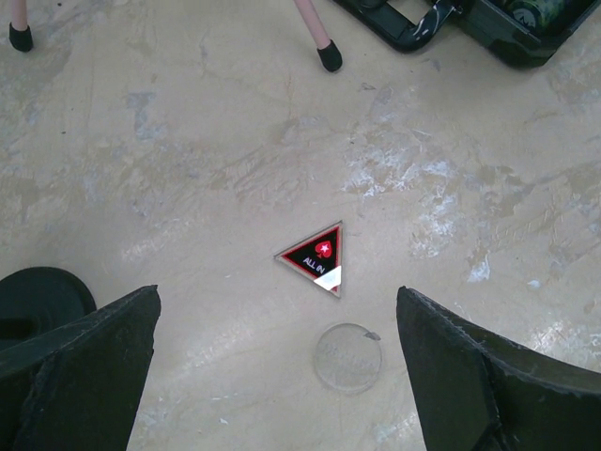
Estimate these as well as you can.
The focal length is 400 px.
Comparing how far the spot at <478, 80> and the spot at <446, 369> are from the camera, the nearer is the spot at <446, 369>.
The spot at <597, 314> appears at a camera distance of thirty-five centimetres.
From the spot at <180, 272> to the spot at <478, 80> it is thirty-four centimetres.
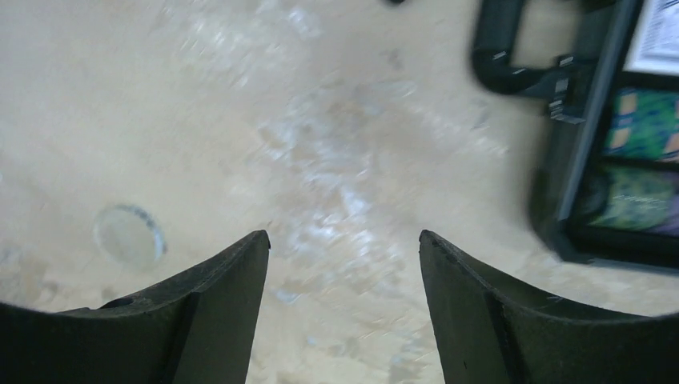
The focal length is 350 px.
Comparing how far the spot at <493, 335> and the spot at <361, 82> are from the camera, the nearer is the spot at <493, 335>.
The spot at <591, 16> appears at a camera distance of nineteen centimetres.
From the spot at <493, 335> to the spot at <240, 207> it is twenty-three centimetres.
